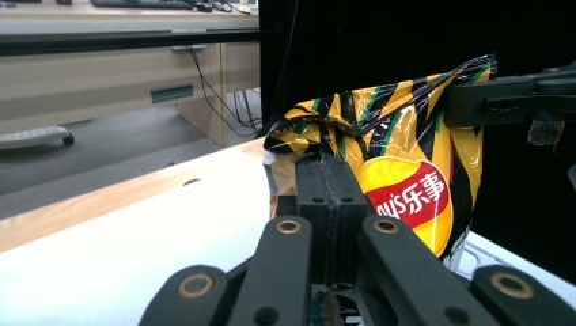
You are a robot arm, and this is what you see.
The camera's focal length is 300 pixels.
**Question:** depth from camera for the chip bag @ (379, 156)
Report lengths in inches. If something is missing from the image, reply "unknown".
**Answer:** approx. 6.4 inches

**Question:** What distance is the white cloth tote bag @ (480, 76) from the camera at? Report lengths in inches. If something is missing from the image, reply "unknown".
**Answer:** unknown

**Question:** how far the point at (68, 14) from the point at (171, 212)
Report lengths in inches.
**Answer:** approx. 42.7 inches

